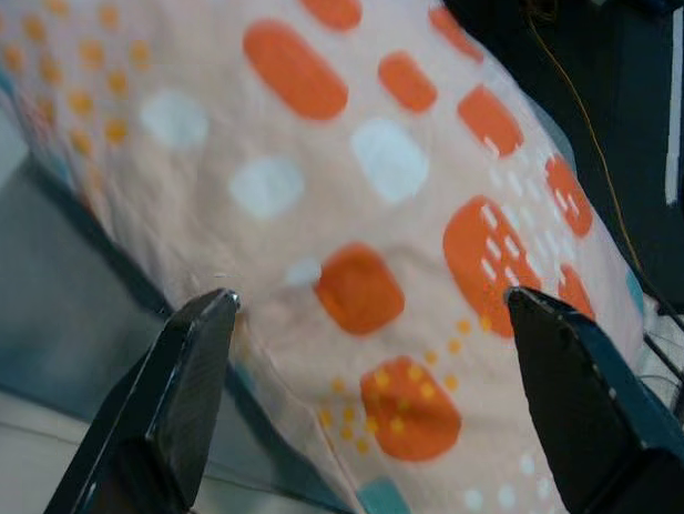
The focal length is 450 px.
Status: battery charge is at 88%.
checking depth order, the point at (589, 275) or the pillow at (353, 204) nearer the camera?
The pillow at (353, 204) is closest.
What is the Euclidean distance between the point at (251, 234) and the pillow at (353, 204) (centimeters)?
Best guess: 6.9 centimetres.
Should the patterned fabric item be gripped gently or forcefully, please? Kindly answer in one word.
Gently
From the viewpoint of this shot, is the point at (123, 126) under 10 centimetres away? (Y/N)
N
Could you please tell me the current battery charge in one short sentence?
The battery charge is at 88%.
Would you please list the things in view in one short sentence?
I can see a patterned pillow, two dark gripper jaws, a grey surface beneath the pillow, and a thin yellowish cord on the right.
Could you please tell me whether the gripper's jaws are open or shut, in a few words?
They are open.
